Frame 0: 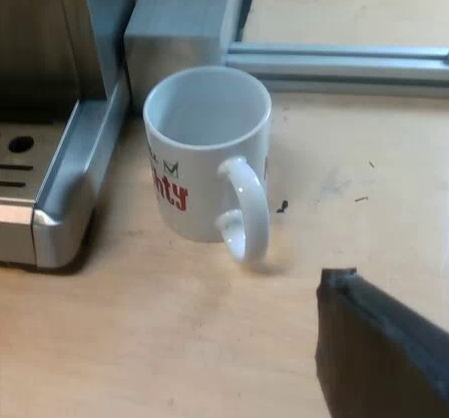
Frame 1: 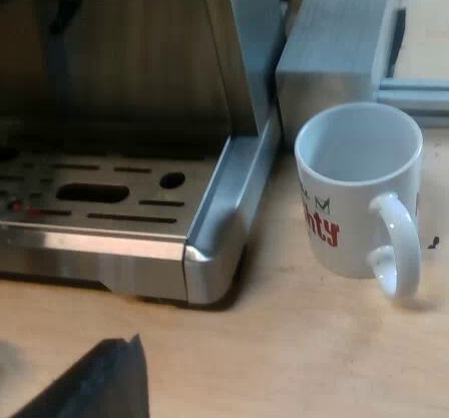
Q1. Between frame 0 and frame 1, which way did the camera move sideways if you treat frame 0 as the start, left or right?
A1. left

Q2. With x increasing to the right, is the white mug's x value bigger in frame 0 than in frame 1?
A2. no

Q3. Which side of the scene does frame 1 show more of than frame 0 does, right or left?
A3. left

